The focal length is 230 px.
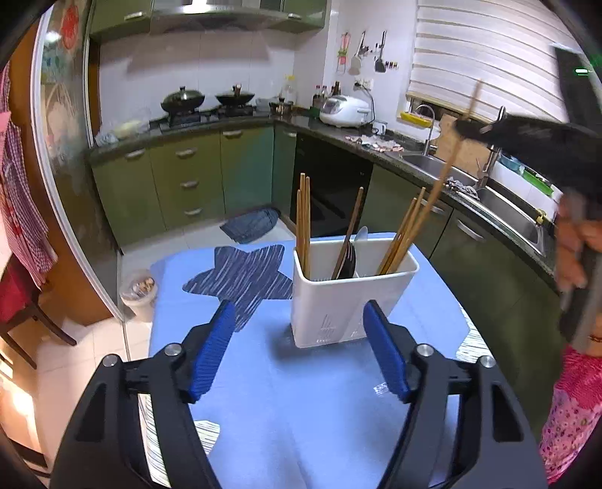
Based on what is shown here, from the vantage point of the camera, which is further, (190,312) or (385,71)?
(385,71)

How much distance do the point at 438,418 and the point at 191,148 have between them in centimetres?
158.2

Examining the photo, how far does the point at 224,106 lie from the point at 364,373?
1896 mm

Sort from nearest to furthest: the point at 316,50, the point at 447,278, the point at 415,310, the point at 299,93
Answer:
the point at 415,310, the point at 447,278, the point at 316,50, the point at 299,93

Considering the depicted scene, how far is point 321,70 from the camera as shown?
1.514m

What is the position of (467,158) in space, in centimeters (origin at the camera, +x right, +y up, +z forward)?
(91.6, 47.9, 94.3)

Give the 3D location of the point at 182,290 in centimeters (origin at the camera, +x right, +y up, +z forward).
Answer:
(-21.8, -8.3, 39.1)

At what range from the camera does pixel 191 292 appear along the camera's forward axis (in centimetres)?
39.1

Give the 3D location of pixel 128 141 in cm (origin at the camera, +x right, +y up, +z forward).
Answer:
(-104.5, 64.3, 102.6)

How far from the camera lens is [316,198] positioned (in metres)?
1.395

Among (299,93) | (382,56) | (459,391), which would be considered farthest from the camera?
(299,93)

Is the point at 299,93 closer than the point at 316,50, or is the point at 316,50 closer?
the point at 316,50

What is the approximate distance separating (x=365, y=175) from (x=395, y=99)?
0.766 m

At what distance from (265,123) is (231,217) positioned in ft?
2.594

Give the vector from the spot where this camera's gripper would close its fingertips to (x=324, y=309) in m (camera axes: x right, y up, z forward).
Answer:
(0.030, -0.036, 0.127)

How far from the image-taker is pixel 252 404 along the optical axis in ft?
0.833

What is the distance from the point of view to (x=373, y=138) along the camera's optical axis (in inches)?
43.16

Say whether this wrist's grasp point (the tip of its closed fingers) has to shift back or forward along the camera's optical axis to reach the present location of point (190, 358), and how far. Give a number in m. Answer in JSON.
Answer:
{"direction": "back", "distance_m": 0.061}

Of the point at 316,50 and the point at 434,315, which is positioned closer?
the point at 434,315

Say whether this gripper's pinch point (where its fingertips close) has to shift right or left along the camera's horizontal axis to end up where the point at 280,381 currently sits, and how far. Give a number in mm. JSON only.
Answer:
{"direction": "left", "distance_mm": 25}

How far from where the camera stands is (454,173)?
92.6 centimetres

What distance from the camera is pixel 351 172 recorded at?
1.076 meters

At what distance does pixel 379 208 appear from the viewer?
1.006 m

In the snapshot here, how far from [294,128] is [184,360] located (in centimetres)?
148.4

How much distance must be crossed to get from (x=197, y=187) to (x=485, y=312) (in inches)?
69.92

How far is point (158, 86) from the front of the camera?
4.033ft

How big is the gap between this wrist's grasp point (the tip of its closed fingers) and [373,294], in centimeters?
15.6
